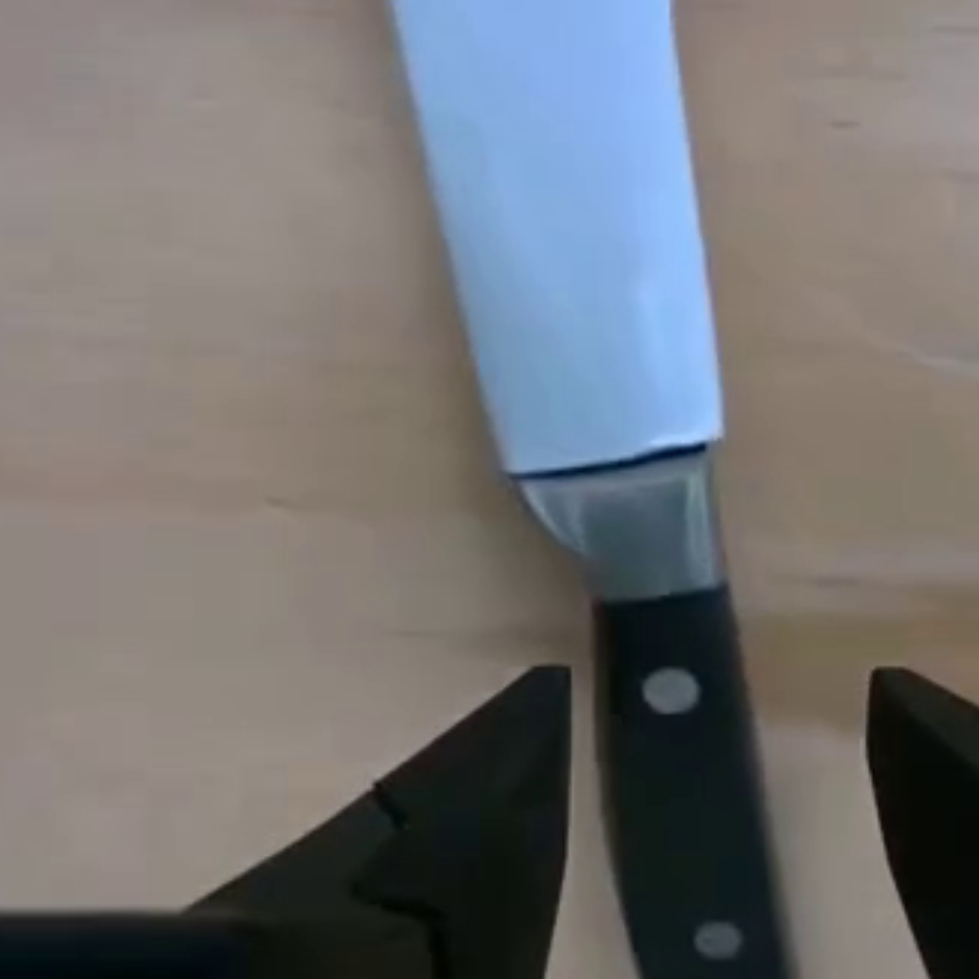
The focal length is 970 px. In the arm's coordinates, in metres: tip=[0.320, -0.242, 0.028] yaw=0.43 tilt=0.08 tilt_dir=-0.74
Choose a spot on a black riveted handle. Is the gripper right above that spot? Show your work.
Black riveted handle: at (676, 849)
Going straight down, the gripper lands at: (715, 701)
Offset right in the image ≈ -0.004 m
Offset up in the image ≈ -0.019 m
Image right, in the arm's axes = (cos(yaw), sin(yaw)) = (cos(0.43), sin(0.43)) = (0.909, 0.417)
Image up, in the arm's axes = (-sin(yaw), cos(yaw)) = (-0.417, 0.909)
Move = offset right × image right + offset up × image up = -0.004 × (0.909, 0.417) + (-0.019) × (-0.417, 0.909) = (0.004, -0.019) m
Target = tip + move = (0.320, -0.242) + (0.004, -0.019) = (0.324, -0.261) m
Distance to move = √(0.004² + (-0.019)²) = 0.019 m
Lined up (within 0.02 m)? 0.019 < 0.02, so yes
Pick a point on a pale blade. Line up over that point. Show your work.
Pale blade: at (560, 242)
Going straight down, the gripper lands at: (715, 701)
Offset right in the image ≈ -0.016 m
Offset up in the image ≈ 0.050 m
Image right, in the arm's axes = (cos(yaw), sin(yaw)) = (cos(0.43), sin(0.43)) = (0.909, 0.417)
Image up, in the arm's axes = (-sin(yaw), cos(yaw)) = (-0.417, 0.909)
Move = offset right × image right + offset up × image up = -0.016 × (0.909, 0.417) + 0.050 × (-0.417, 0.909) = (-0.035, 0.039) m
Target = tip + move = (0.320, -0.242) + (-0.035, 0.039) = (0.285, -0.203) m
Distance to move = √((-0.035)² + 0.039²) = 0.052 m
Lined up to begin with (within 0.02 m)? 0.052 ≥ 0.02, so no
